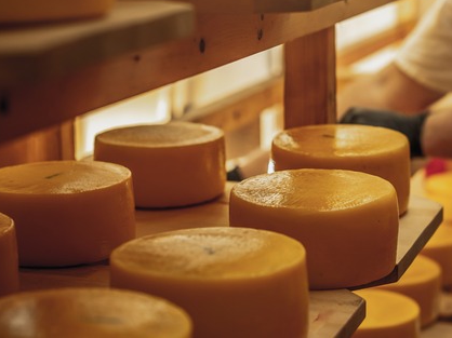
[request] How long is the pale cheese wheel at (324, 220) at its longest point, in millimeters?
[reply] Around 183mm long.
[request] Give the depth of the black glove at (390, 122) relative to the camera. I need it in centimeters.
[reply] Approximately 231.0cm.
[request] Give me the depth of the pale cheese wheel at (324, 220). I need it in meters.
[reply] It's about 1.579m away.
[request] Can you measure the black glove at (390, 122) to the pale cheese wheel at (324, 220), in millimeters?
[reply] My estimate is 745mm.
